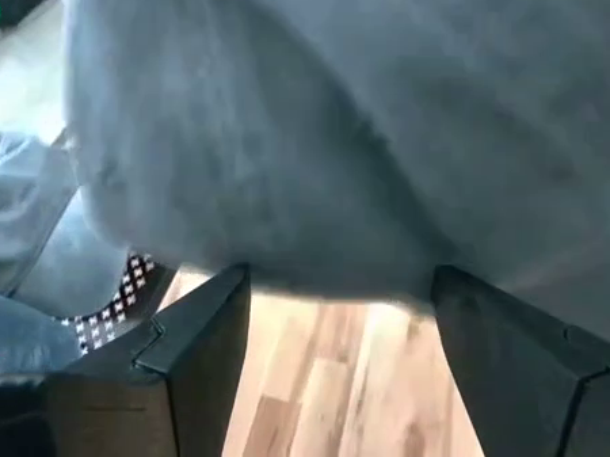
**To get the tool pointing straight at the grey cloth near 410,130, which way do I go and by how much? (in millimetres) Digits only. Count left and down as positive.**
-12, -41

**Looking at this photo, what's the depth of the grey cloth near 410,130? (in millimetres) Digits only.**
91

